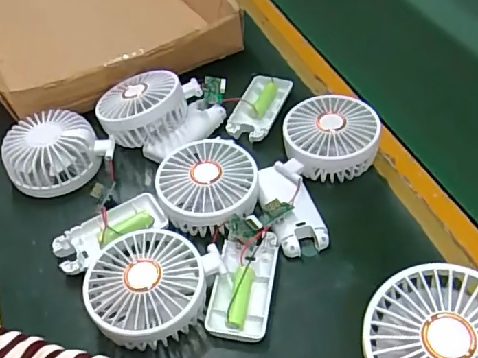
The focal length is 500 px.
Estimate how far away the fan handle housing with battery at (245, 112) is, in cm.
53.0
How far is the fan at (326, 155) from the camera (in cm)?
44.8
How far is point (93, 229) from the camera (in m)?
0.42
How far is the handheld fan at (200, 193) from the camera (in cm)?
43.4
